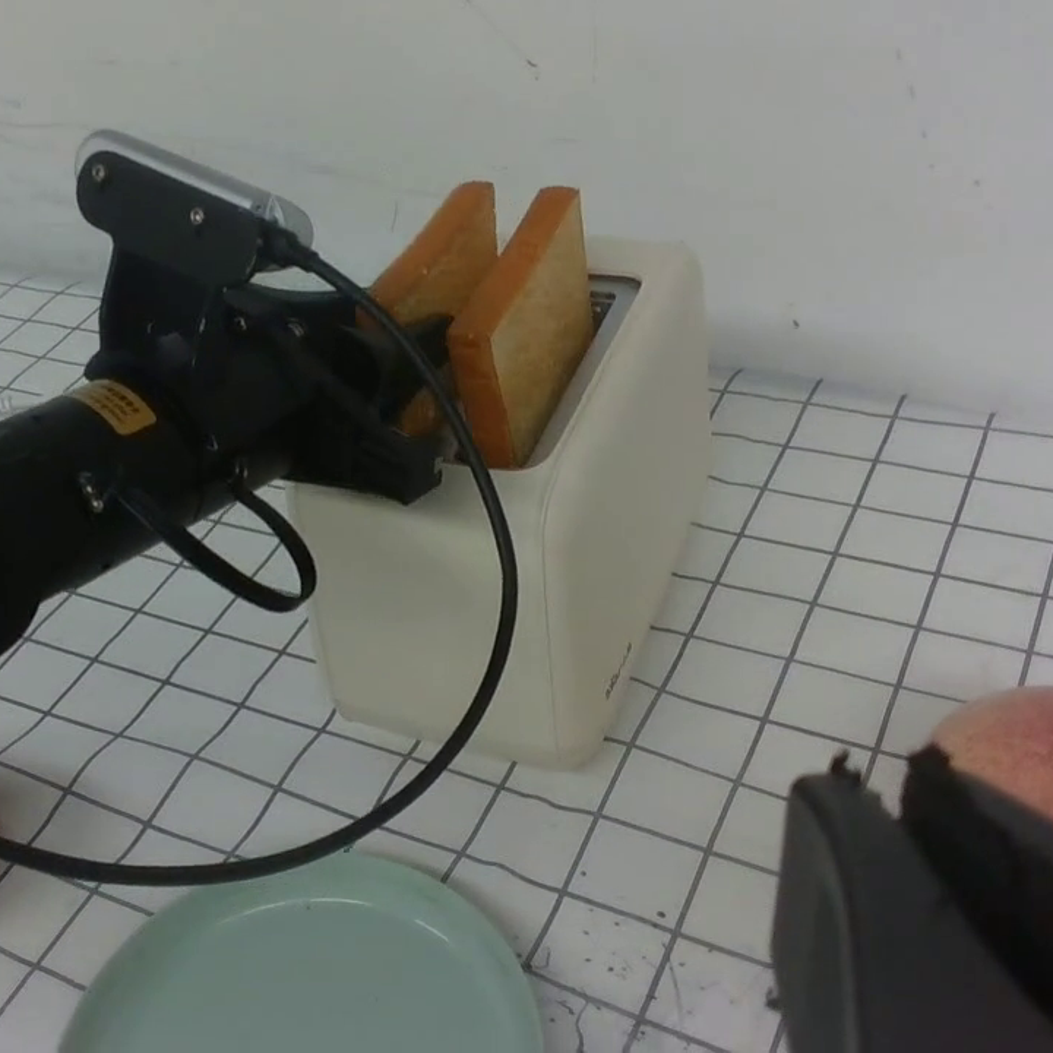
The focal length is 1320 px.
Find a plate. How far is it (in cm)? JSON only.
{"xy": [322, 960], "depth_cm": 54.2}
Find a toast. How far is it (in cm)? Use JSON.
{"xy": [524, 323], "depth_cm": 51.3}
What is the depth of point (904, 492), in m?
0.694
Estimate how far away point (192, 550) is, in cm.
43.8
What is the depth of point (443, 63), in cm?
78.8
